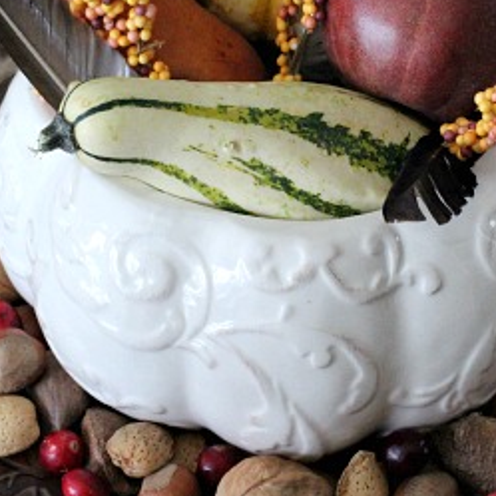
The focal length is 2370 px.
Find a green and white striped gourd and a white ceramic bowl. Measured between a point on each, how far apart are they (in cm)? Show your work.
Green and white striped gourd: at (242, 142), depth ≈ 84.0 cm
White ceramic bowl: at (285, 291), depth ≈ 83.9 cm
Gap across the image ≈ 5.5 cm
Depth gap = 84.0 − 83.9 = 0.1 cm
Straight-line distance = √(gap across the image² + depth gap²) = √(5.5² + 0.1²) = 5.5 cm
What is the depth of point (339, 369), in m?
0.854
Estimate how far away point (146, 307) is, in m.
0.854
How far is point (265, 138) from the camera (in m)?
0.842
